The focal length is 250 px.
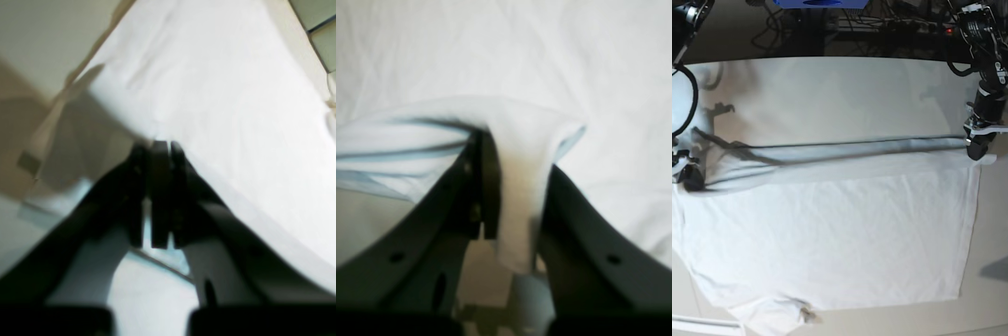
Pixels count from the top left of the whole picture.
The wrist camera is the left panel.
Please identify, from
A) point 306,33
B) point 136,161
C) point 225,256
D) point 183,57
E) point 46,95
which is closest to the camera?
point 225,256

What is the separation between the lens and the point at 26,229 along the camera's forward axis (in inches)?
5.08

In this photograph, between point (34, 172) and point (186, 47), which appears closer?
point (34, 172)

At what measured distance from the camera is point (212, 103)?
0.834ft

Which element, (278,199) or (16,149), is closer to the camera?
(16,149)

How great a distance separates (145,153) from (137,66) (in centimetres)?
12.2

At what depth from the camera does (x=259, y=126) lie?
1.009 feet

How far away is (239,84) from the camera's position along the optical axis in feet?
0.990

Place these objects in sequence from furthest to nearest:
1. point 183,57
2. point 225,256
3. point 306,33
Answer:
point 306,33 → point 183,57 → point 225,256

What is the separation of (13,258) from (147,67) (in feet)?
0.540

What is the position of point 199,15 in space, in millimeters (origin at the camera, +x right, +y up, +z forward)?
(34, 166, 280)

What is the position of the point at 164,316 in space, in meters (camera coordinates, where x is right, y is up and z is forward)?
(-0.003, -0.098, 0.167)

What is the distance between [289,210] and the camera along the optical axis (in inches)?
11.86

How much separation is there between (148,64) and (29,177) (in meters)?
0.131

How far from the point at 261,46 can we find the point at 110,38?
266 millimetres

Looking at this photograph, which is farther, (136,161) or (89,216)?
(136,161)

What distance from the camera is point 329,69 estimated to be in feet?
2.028

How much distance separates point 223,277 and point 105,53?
17.5 centimetres

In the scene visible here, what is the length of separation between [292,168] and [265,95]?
0.334ft

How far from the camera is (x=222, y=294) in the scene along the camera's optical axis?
0.068m

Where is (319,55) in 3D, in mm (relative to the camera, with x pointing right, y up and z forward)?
(342, 256, 593)

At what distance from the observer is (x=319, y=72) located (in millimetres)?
529

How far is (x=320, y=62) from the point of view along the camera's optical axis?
55.6 centimetres
